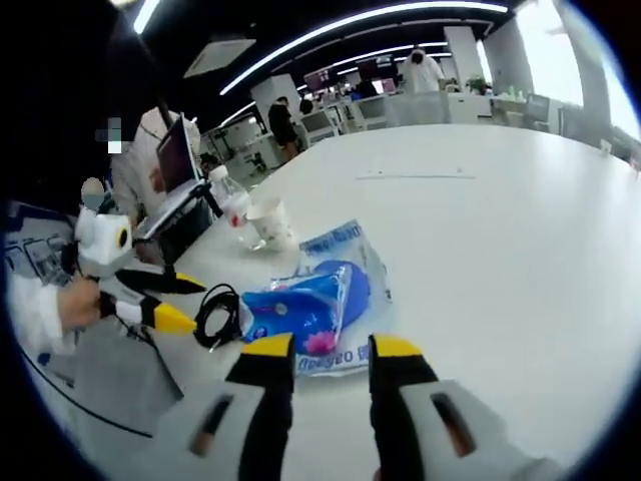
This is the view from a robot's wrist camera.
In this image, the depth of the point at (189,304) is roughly 342mm.
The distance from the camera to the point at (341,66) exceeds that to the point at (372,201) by 3268mm.
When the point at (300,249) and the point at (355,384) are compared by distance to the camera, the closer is the point at (355,384).
